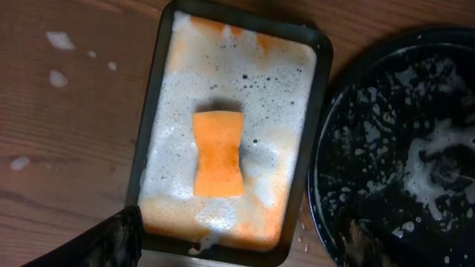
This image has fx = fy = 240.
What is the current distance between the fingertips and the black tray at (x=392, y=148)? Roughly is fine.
about 290 mm
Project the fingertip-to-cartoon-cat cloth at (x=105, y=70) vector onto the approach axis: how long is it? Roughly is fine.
not in view
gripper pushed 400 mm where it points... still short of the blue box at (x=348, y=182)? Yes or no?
not found
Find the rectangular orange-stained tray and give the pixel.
(x=318, y=111)
